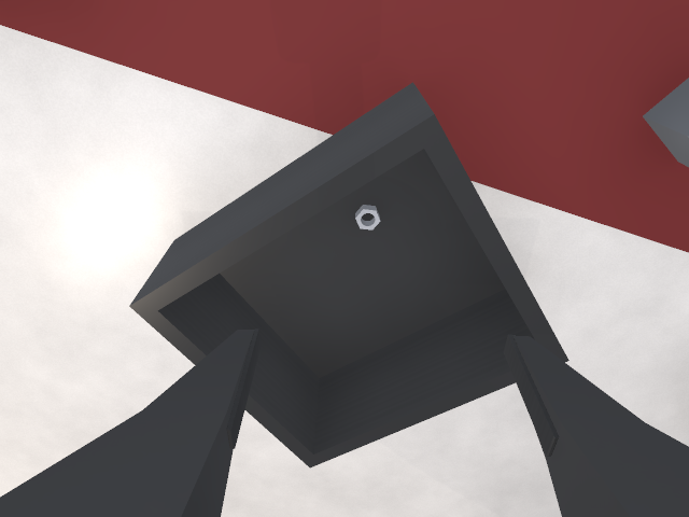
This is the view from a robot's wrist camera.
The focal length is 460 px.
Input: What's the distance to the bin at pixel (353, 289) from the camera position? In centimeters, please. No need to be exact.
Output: The camera is 22 centimeters from the bin at pixel (353, 289).
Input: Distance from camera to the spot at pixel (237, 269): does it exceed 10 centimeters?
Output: yes
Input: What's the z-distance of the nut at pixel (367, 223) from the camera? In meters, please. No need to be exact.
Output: About 0.20 meters.
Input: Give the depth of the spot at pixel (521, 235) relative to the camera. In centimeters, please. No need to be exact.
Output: I'd estimate 21 centimeters.
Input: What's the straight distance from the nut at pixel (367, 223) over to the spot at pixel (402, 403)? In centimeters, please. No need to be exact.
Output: Roughly 8 centimeters.
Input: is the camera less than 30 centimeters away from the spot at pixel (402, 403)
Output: yes
